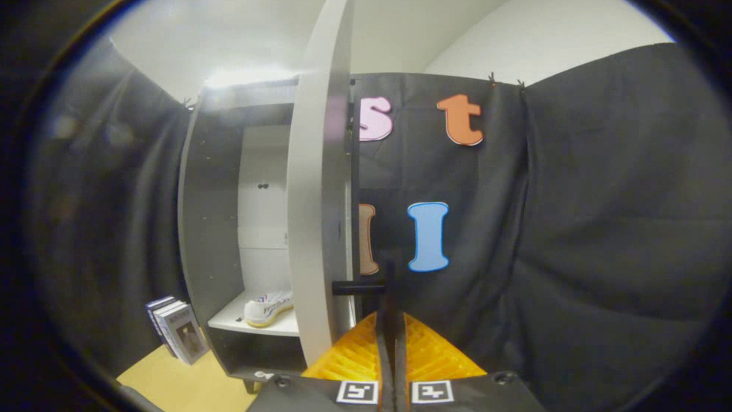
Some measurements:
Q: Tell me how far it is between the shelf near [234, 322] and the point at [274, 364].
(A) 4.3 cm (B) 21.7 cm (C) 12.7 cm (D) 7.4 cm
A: B
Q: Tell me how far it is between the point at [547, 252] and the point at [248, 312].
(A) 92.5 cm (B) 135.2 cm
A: A
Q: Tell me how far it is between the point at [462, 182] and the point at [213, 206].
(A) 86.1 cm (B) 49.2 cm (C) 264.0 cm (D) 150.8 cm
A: A
